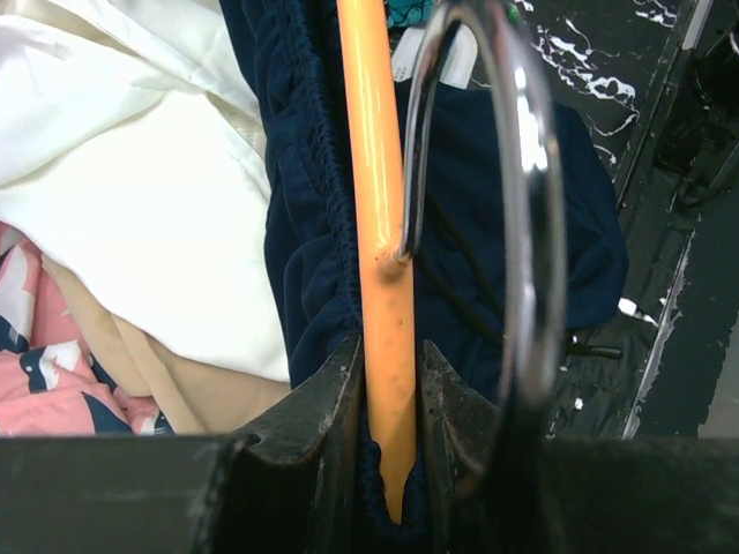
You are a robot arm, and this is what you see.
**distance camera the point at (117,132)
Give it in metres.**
Roughly 0.375 m

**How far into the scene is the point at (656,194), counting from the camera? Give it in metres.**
Roughly 0.415 m

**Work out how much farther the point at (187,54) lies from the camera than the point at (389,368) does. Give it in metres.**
Roughly 0.276 m

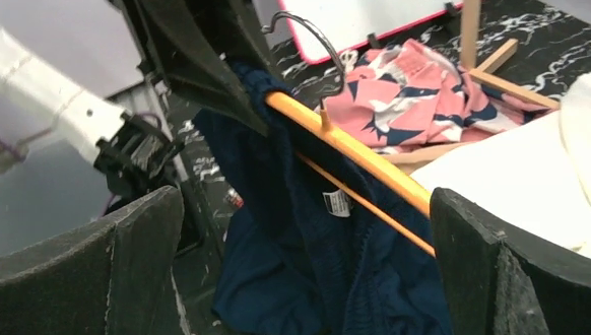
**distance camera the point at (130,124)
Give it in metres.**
Roughly 0.550 m

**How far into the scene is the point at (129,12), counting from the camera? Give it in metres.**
Roughly 0.262 m

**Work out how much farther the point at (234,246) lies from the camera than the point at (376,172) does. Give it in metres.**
Roughly 0.316 m

